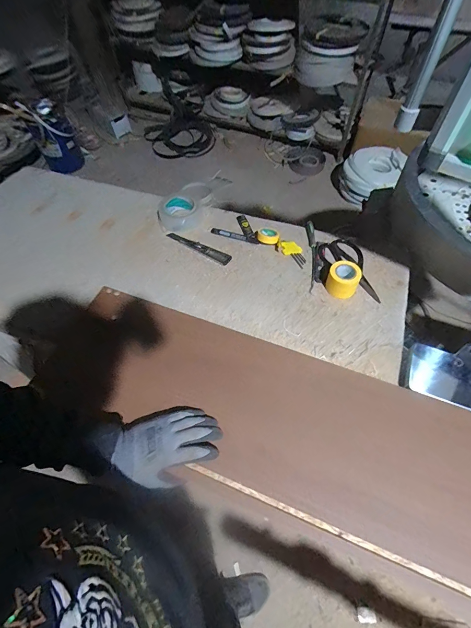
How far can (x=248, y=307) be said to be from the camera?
716 mm

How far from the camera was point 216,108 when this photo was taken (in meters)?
2.472

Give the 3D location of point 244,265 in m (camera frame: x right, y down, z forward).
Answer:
(0.022, -0.118, 0.781)

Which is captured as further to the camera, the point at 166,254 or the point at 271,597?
the point at 271,597

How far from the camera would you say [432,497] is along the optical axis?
0.483 metres

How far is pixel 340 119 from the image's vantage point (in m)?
2.285

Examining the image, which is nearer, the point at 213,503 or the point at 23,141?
the point at 213,503

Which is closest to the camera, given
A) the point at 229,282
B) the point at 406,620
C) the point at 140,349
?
the point at 140,349

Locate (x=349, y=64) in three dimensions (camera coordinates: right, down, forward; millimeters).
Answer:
(716, -1568, 2012)

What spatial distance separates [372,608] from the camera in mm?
1143

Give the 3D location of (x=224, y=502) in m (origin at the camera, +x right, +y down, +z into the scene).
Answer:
(-0.045, 0.760, 1.295)

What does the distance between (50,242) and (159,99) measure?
81.29 inches

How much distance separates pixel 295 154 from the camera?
96.56 inches

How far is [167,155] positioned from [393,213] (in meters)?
2.253

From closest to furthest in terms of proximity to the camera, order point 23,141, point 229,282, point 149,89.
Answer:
1. point 229,282
2. point 23,141
3. point 149,89

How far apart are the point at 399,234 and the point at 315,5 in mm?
1786

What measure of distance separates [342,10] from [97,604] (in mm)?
2539

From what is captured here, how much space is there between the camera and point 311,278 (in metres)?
0.743

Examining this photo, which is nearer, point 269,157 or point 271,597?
point 271,597

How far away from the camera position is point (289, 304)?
2.336ft

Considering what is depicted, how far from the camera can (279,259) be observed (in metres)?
0.794

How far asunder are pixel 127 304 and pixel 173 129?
234.6cm

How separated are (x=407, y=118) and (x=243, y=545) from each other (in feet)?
4.746
